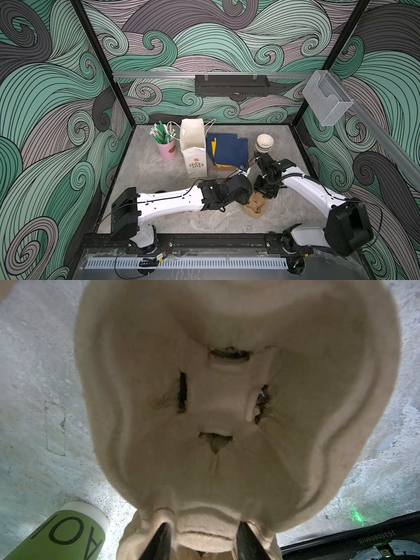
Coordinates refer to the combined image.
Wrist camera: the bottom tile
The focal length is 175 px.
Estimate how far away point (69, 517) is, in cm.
18.7
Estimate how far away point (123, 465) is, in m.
0.080
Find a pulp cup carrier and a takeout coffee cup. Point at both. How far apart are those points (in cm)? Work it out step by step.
Pulp cup carrier: at (350, 374), depth ≈ 5.6 cm
Takeout coffee cup: at (55, 554), depth ≈ 15.8 cm
Gap across the image ≈ 21.8 cm
Depth gap = 15.8 - 5.6 = 10.2 cm
Distance = √(gap across the image² + depth gap²) = √(21.8² + 10.2²) = 24.1 cm
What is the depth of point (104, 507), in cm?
21.0
